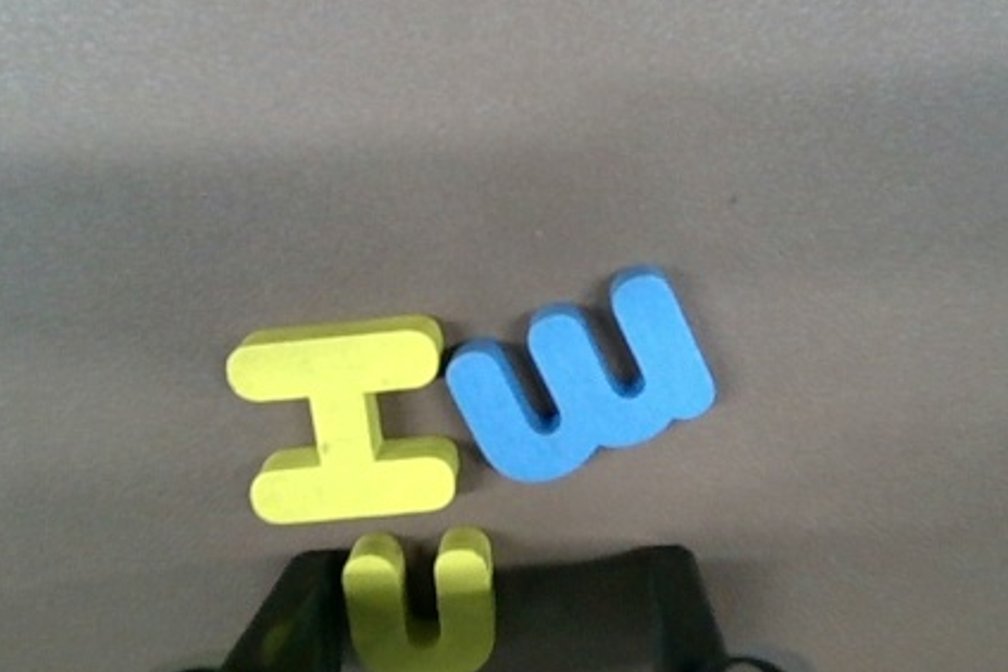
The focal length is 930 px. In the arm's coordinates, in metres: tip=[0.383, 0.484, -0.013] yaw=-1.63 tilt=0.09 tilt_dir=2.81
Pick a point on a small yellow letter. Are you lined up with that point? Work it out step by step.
Small yellow letter: at (422, 658)
Where the gripper would land: (494, 589)
Gap right in the image: about -0.010 m
Gap up in the image: about -0.003 m
Image right, in the arm's axes = (cos(yaw), sin(yaw)) = (cos(-1.63), sin(-1.63)) = (-0.059, -0.998)
Image up, in the arm's axes = (-sin(yaw), cos(yaw)) = (0.998, -0.059)
Move = gap right * image right + gap up * image up = -0.010 * (-0.059, -0.998) + (-0.003) * (0.998, -0.059) = (-0.002, 0.010) m
Goal = tip + move = (0.383, 0.484) + (-0.002, 0.010) = (0.381, 0.494) m
Distance to move = sqrt((-0.002)^2 + 0.010^2) = 0.010 m
Lined up (within 0.02 m)? 0.010 < 0.02, so yes
